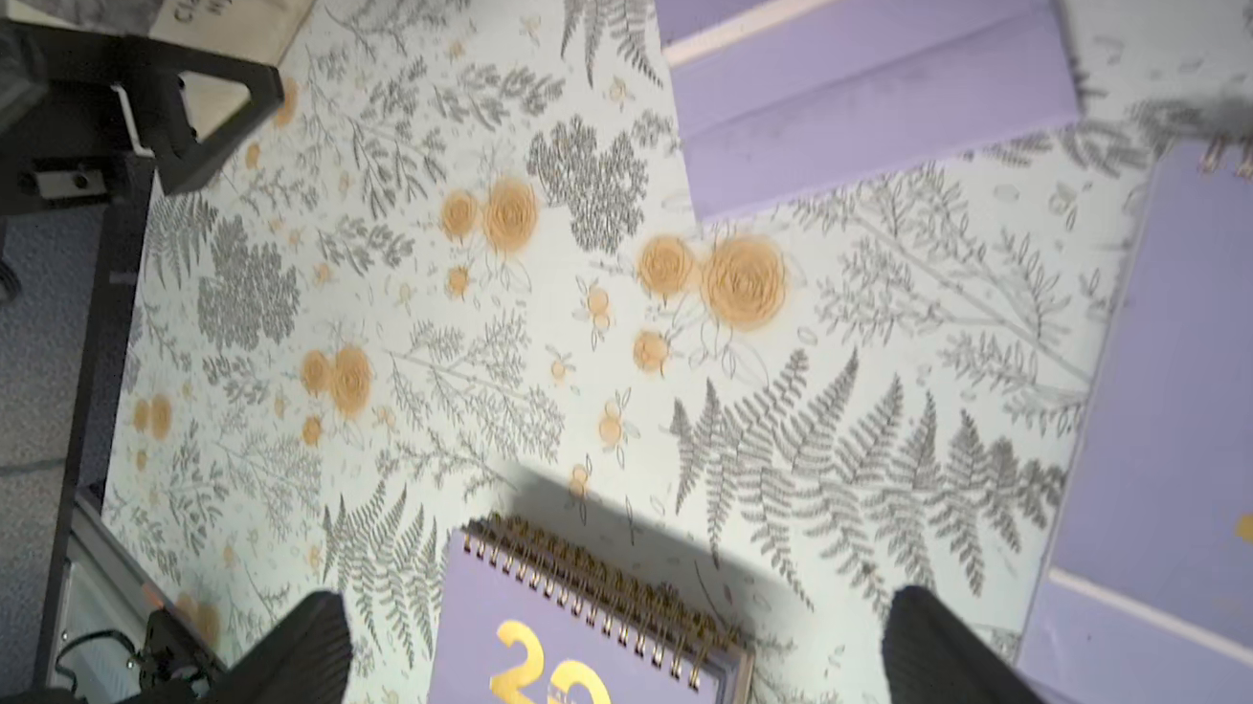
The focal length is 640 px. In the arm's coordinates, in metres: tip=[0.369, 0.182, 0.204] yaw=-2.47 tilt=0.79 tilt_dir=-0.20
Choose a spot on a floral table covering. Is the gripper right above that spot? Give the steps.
Floral table covering: pixel (442, 315)
Spot straight below the gripper: (877, 443)
Gap right in the image ≈ -0.248 m
Gap up in the image ≈ 0.051 m
Image right, in the arm's axes = (cos(yaw), sin(yaw)) = (cos(-2.47), sin(-2.47)) = (-0.783, -0.622)
Image up, in the arm's axes = (-sin(yaw), cos(yaw)) = (0.622, -0.783)
Move = gap right × image right + gap up × image up = -0.248 × (-0.783, -0.622) + 0.051 × (0.622, -0.783) = (0.226, 0.114) m
New position = tip + move = (0.369, 0.182) + (0.226, 0.114) = (0.595, 0.296) m
Length of the move = √(0.226² + 0.114²) = 0.253 m
Lined up (within 0.02 m)? 0.253 ≥ 0.02, so no
